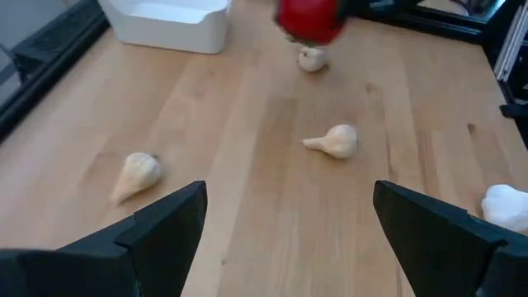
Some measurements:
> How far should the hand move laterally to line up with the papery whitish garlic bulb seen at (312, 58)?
It's 6.5 centimetres to the right.
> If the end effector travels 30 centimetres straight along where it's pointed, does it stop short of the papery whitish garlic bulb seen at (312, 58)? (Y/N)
Y
